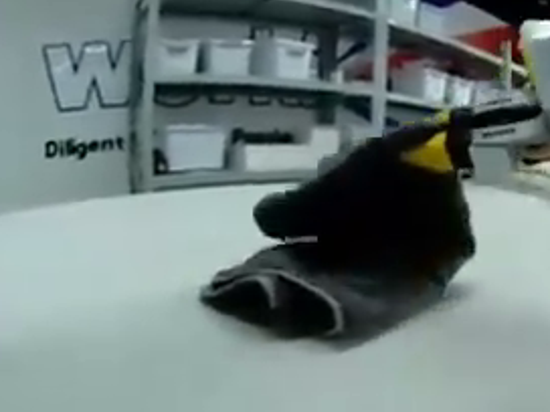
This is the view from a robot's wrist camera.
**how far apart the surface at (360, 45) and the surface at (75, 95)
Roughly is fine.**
about 89 inches

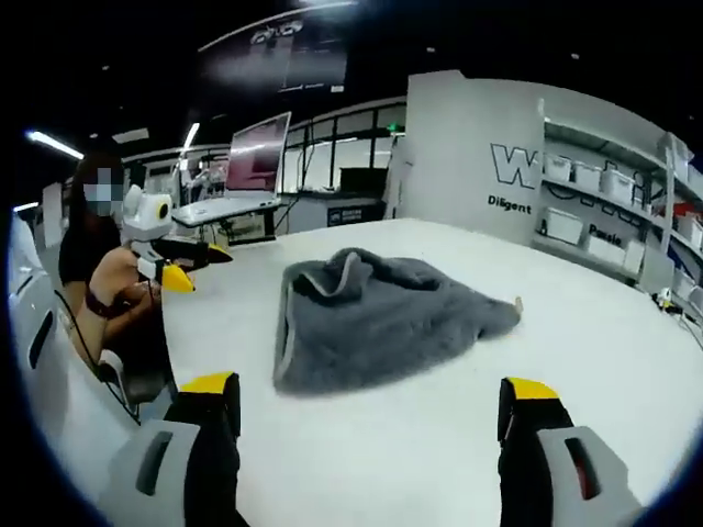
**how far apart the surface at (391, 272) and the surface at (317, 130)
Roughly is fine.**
about 199 inches

